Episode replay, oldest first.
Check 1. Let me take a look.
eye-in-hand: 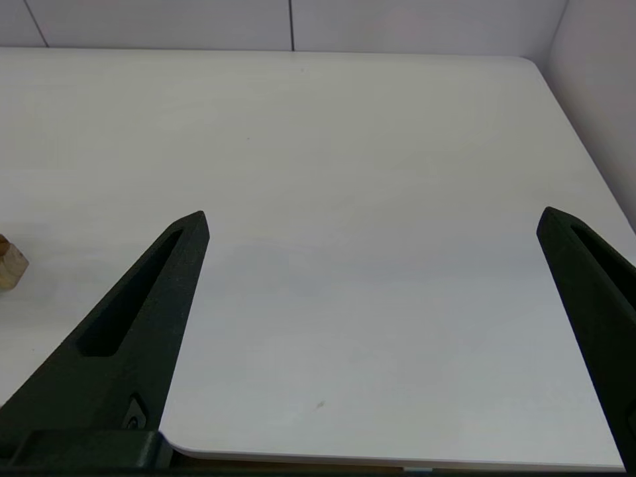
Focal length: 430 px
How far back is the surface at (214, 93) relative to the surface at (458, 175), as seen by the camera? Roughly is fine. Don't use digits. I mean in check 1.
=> Fourteen centimetres.
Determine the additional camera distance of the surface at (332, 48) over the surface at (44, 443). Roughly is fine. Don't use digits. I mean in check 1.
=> Sixty-four centimetres.
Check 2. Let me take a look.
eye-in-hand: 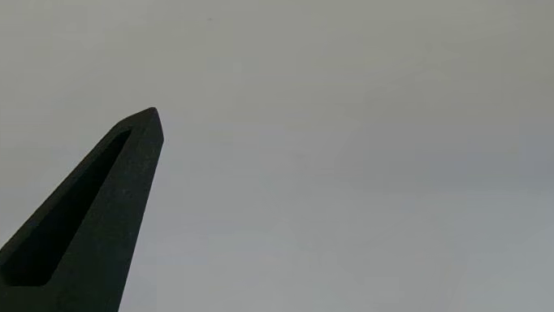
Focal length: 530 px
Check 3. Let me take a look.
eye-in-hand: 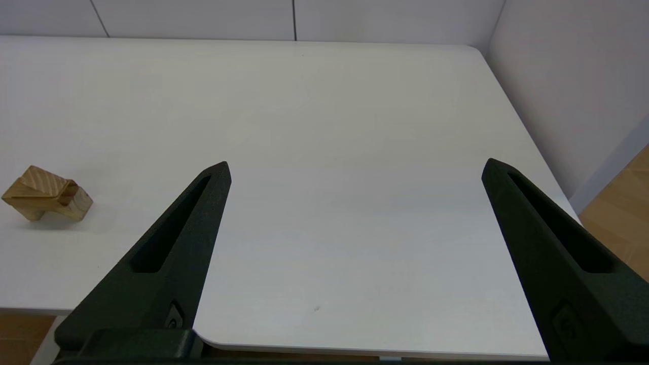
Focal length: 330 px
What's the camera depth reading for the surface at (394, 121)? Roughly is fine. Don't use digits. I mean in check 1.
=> Fifty-eight centimetres.
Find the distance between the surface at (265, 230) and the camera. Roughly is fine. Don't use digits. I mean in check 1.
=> Forty-four centimetres.
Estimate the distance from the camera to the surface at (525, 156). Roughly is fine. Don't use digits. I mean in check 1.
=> Fifty-two centimetres.
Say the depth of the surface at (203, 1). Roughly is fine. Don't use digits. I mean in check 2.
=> Fifty-eight centimetres.
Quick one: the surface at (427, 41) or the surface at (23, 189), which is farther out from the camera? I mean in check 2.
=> The surface at (427, 41).
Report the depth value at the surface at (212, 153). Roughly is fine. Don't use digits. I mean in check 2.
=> Forty-three centimetres.
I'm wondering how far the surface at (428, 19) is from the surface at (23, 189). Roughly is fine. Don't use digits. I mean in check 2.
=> Forty-one centimetres.
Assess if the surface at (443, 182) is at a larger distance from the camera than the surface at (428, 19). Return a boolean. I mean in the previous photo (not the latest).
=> False
